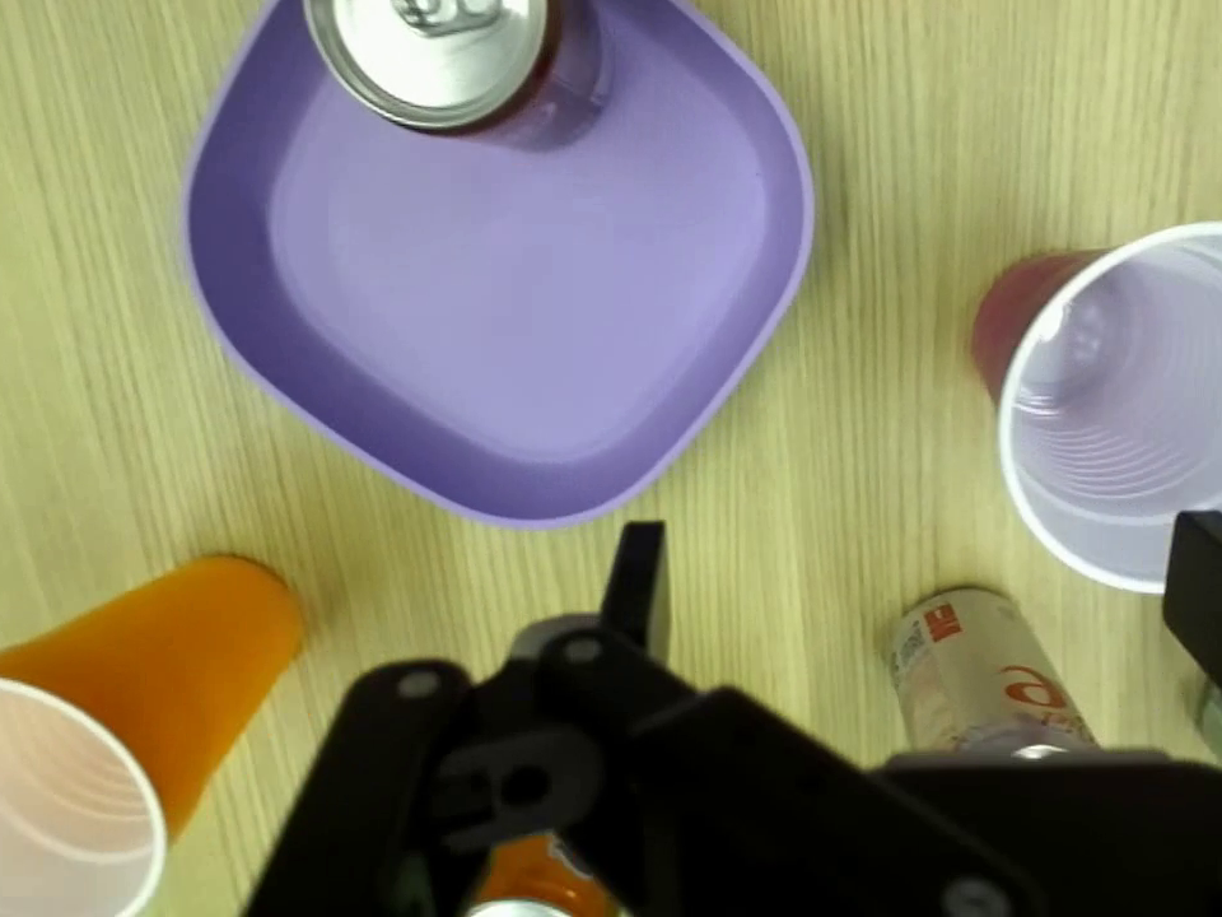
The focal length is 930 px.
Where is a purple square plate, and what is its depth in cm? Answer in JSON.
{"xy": [500, 307], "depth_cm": 33.7}
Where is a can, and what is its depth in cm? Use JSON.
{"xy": [982, 692], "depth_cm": 31.0}
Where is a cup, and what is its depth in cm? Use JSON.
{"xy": [1185, 348], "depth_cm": 30.9}
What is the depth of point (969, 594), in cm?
36.5
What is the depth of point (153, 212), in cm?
33.1
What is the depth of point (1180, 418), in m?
0.305
